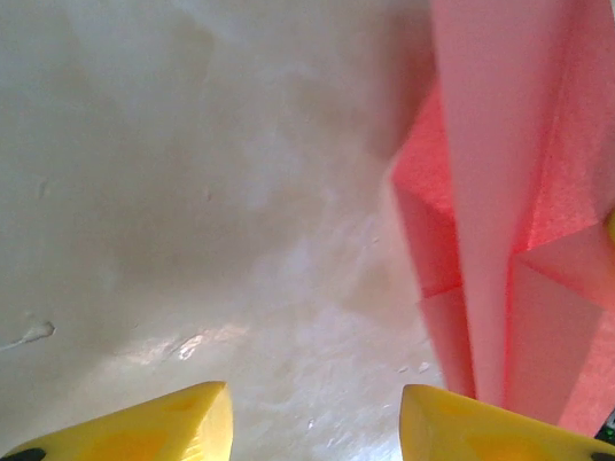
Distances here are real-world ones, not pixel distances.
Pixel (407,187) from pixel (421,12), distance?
about 6.1 centimeters
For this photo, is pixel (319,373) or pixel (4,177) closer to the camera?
pixel (4,177)
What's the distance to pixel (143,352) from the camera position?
about 11.0 centimeters
